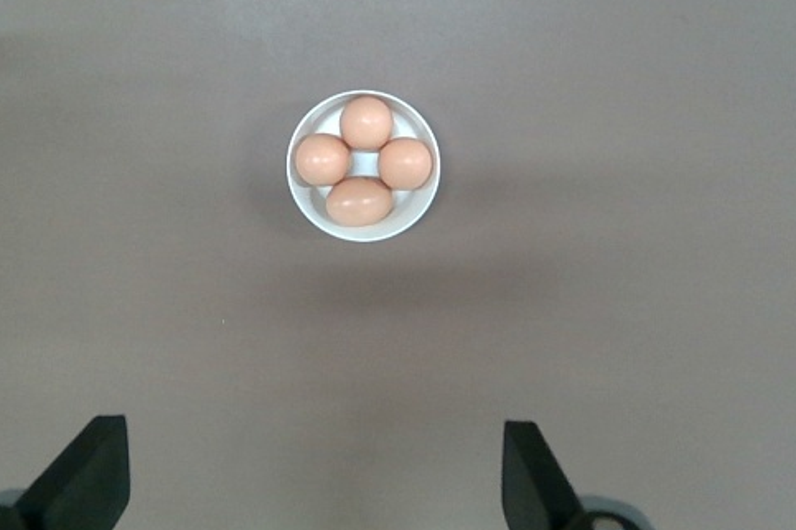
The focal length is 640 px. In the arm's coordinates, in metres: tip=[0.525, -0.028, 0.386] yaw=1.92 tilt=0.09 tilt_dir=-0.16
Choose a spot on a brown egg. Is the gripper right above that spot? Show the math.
Brown egg: at (361, 199)
Spot straight below the gripper: (363, 194)
Gap right in the image ~ -0.002 m
Gap up in the image ~ -0.005 m
Image right, in the arm's axes = (cos(yaw), sin(yaw)) = (cos(1.92), sin(1.92)) = (-0.342, 0.940)
Image up, in the arm's axes = (-sin(yaw), cos(yaw)) = (-0.940, -0.342)
Move = gap right * image right + gap up * image up = -0.002 * (-0.342, 0.940) + (-0.005) * (-0.940, -0.342) = (0.005, 0.000) m
New position = tip + move = (0.525, -0.028) + (0.005, 0.000) = (0.530, -0.028) m
Length of the move = sqrt(0.005**2 + 0.000**2) = 0.005 m
Lined up (within 0.02 m)? 0.005 < 0.02, so yes
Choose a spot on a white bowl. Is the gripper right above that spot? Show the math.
White bowl: at (323, 117)
Spot straight below the gripper: (363, 194)
Gap right in the image ~ -0.033 m
Gap up in the image ~ 0.059 m
Image right, in the arm's axes = (cos(yaw), sin(yaw)) = (cos(1.92), sin(1.92)) = (-0.342, 0.940)
Image up, in the arm's axes = (-sin(yaw), cos(yaw)) = (-0.940, -0.342)
Move = gap right * image right + gap up * image up = -0.033 * (-0.342, 0.940) + 0.059 * (-0.940, -0.342) = (-0.044, -0.051) m
New position = tip + move = (0.525, -0.028) + (-0.044, -0.051) = (0.481, -0.079) m
Length of the move = sqrt((-0.044)**2 + (-0.051)**2) = 0.067 m
Lined up (within 0.02 m)? 0.067 >= 0.02, so no
